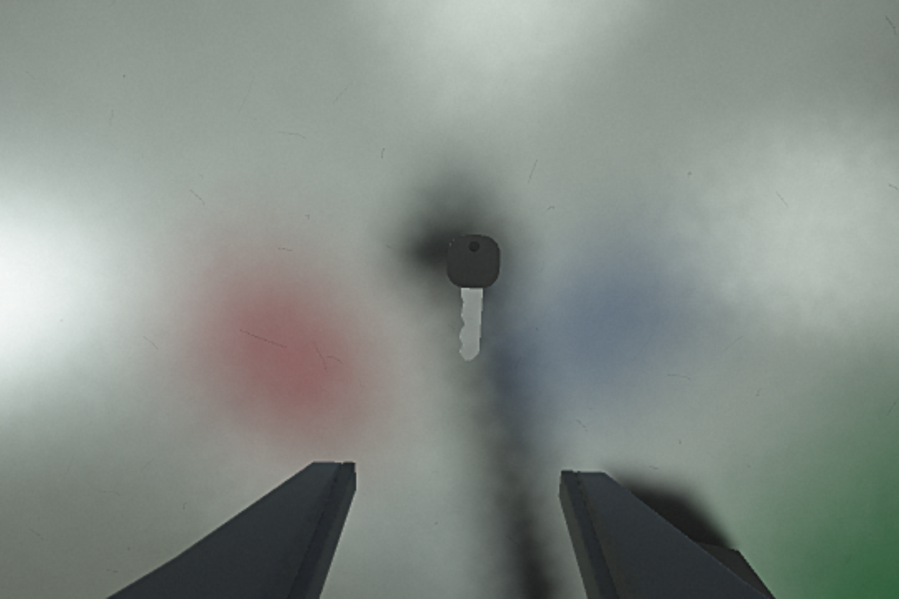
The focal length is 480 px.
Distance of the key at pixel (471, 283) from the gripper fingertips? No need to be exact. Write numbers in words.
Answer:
Ten centimetres.
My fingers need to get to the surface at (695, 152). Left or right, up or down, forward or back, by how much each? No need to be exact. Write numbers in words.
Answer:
Right by eight centimetres, up by six centimetres, forward by eleven centimetres.
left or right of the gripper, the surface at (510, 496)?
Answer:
Right.
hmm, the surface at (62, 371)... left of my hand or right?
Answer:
Left.
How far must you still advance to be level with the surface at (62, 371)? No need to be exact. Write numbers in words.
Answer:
Ten centimetres.
